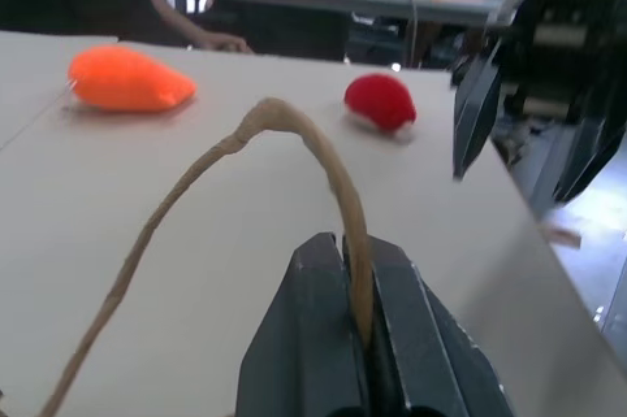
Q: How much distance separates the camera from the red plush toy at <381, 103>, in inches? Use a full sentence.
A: In camera coordinates, the red plush toy at <381, 103> has a depth of 18.8 inches.
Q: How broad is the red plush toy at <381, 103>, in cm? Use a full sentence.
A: The breadth of the red plush toy at <381, 103> is about 6.8 centimetres.
